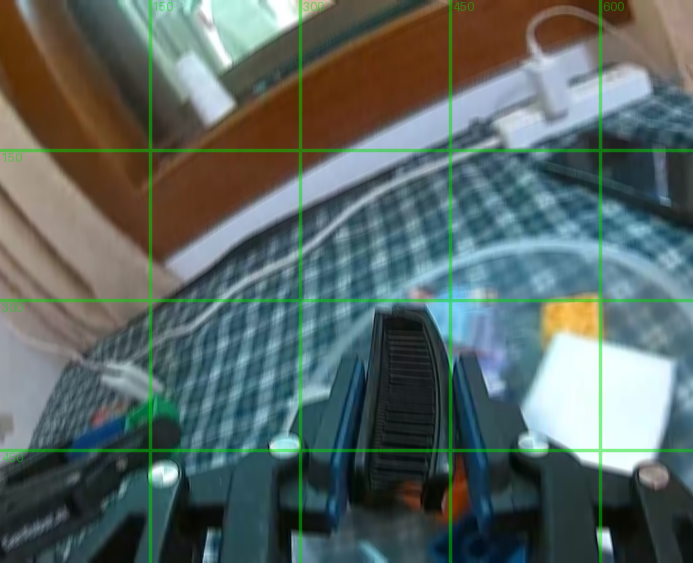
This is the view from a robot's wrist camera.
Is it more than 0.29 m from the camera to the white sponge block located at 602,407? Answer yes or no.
No.
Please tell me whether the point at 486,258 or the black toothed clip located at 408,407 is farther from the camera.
point at 486,258
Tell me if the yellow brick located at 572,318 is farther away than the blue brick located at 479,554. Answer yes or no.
Yes.
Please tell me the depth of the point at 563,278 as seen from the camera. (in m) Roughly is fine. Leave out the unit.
0.23
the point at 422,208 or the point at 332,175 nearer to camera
point at 422,208
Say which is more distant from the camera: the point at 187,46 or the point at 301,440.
point at 187,46
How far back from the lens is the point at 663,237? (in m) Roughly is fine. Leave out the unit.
0.20
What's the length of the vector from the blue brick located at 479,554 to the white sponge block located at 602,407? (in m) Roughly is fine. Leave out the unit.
0.08
